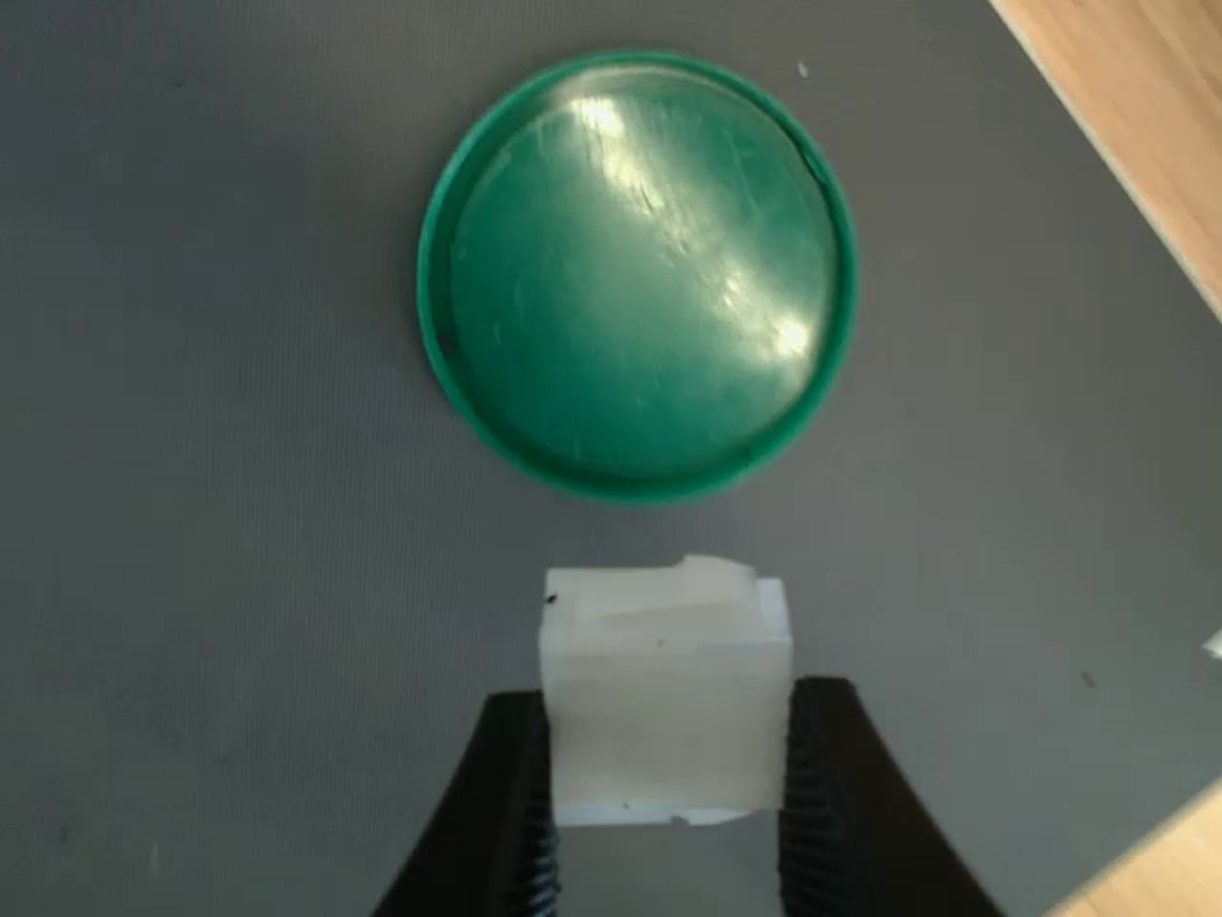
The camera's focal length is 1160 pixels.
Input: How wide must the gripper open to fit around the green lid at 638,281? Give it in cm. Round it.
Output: My estimate is 9 centimeters.
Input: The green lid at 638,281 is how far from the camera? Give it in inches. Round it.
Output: 9 inches from the camera.
